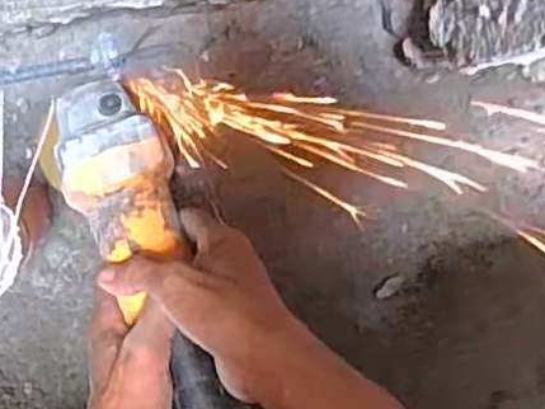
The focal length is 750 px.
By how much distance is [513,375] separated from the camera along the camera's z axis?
25.12 inches

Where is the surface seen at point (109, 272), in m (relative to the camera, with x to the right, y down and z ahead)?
(-0.099, 0.041, 0.445)

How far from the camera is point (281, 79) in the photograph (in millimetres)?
587

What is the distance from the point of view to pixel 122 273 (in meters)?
0.436

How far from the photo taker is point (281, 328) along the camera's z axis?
383 mm

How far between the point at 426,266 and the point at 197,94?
0.718 feet

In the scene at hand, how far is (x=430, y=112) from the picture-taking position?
1.972 feet

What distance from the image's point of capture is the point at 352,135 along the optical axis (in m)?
0.567

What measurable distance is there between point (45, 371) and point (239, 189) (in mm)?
214

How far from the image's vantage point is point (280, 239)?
60.7 centimetres

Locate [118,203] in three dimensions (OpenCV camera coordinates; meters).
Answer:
(-0.096, 0.000, 0.458)

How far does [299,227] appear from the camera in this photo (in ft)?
1.990

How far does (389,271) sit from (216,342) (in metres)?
0.248

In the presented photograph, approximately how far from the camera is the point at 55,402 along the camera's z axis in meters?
0.579

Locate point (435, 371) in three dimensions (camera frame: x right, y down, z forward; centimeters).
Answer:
(11.7, 13.1, 62.4)
